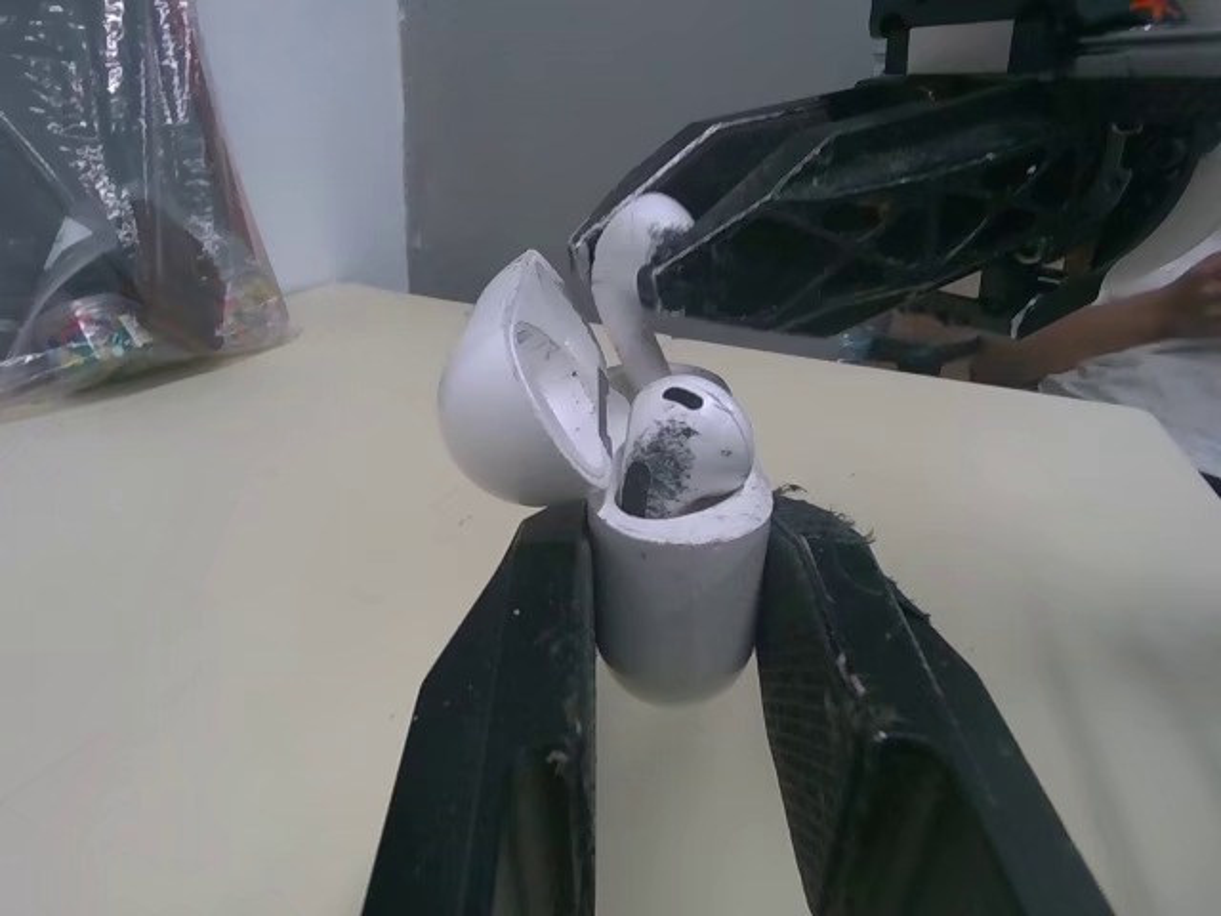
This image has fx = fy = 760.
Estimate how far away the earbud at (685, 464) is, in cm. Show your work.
Actual size ~ 1.4 cm
Opposite edges: (685, 376), (685, 514)
Size in pixels = 514 - 376 = 138 px
Distance from the camera = focal length * actual size / size in pixels = 760 * 1.4 / 138 = 7.7 cm
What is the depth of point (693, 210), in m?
0.10
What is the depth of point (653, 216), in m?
0.09
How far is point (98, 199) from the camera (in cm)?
46.8
